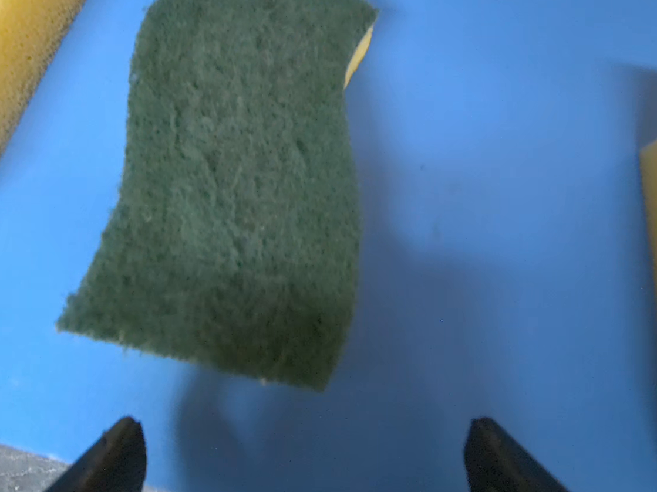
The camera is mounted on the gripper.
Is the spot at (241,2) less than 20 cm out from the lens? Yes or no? yes
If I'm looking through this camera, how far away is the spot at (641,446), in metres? 0.117 m
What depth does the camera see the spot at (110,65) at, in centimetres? 13.4 cm
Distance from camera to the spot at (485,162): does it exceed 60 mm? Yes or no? yes
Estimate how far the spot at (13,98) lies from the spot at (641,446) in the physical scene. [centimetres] 21.3 cm
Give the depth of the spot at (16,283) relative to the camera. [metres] 0.117 m
